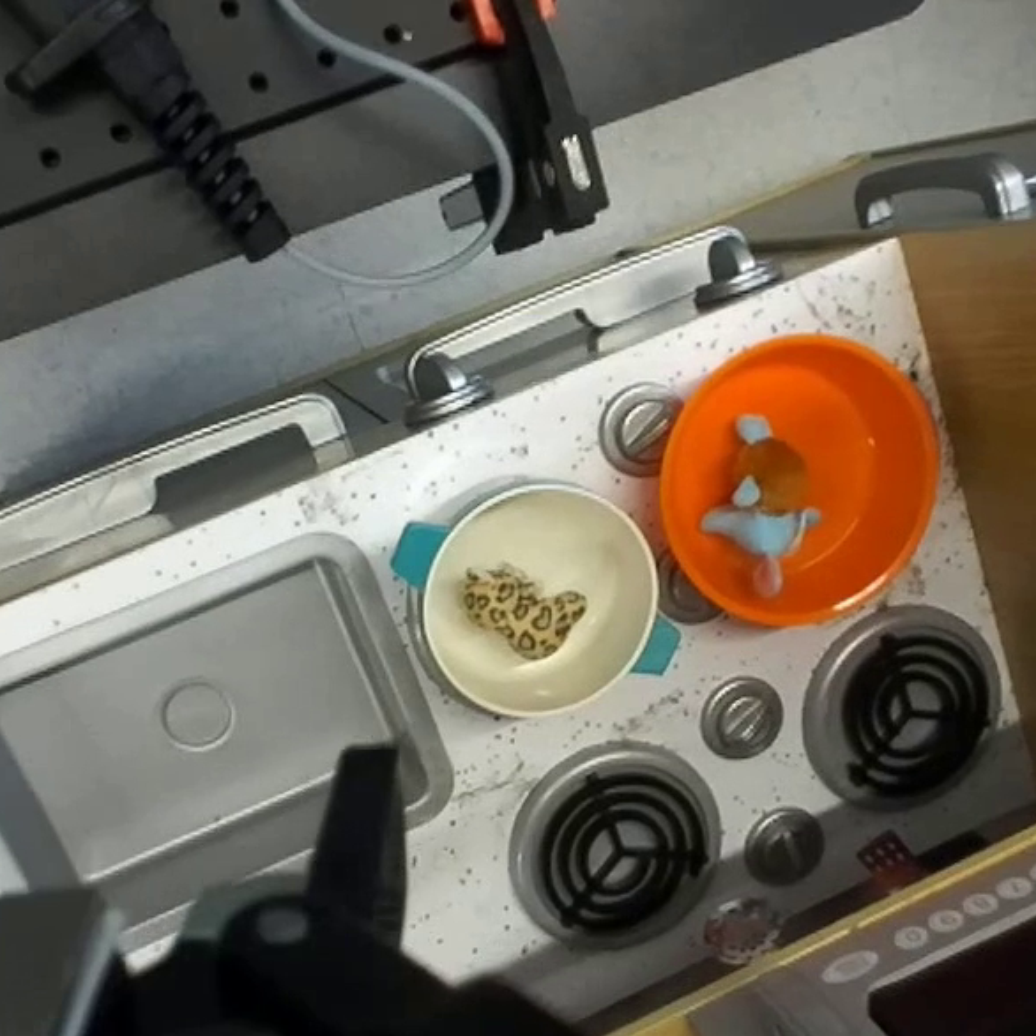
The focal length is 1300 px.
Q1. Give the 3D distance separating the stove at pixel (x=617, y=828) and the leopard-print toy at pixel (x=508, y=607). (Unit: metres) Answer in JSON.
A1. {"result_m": 0.179}

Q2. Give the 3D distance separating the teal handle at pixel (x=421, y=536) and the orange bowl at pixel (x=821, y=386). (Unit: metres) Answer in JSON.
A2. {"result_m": 0.239}

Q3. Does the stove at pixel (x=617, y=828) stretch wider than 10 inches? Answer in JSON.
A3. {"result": false}

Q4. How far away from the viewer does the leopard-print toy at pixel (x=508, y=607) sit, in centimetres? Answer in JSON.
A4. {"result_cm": 71.4}

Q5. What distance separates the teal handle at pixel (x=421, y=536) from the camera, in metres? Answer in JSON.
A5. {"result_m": 0.708}

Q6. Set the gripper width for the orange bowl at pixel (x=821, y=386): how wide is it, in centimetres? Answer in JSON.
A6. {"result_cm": 15.3}

